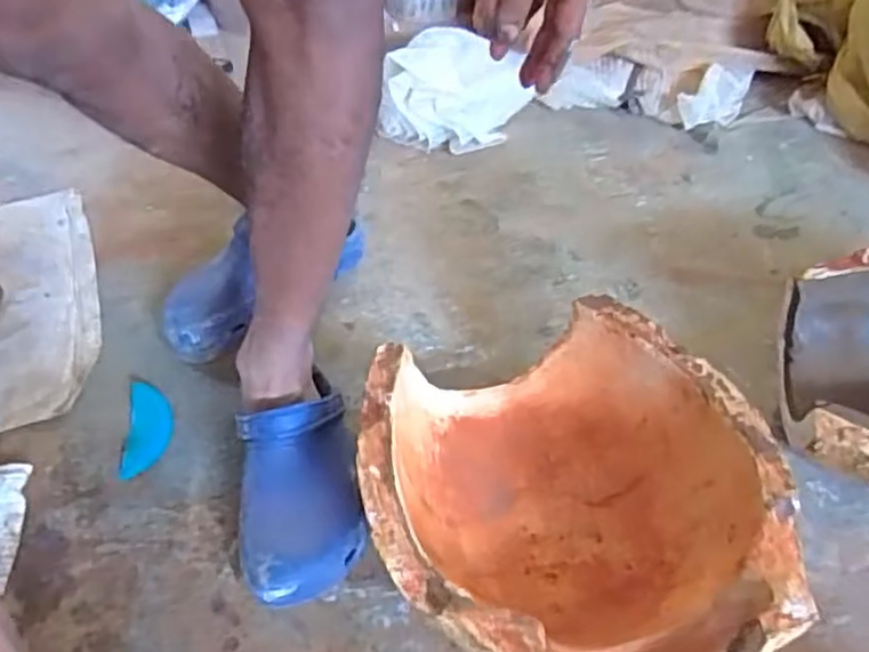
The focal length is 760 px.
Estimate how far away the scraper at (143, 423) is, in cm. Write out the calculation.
Edge pixels: (143, 379), (129, 479)
True span ≈ 10.4 cm
Span in the image = √((143 − 129)² + (479 − 379)²) = 101 px
Depth = focal length × true span ÷ span in the image = 760 × 10.4 ÷ 101 = 78.3 cm
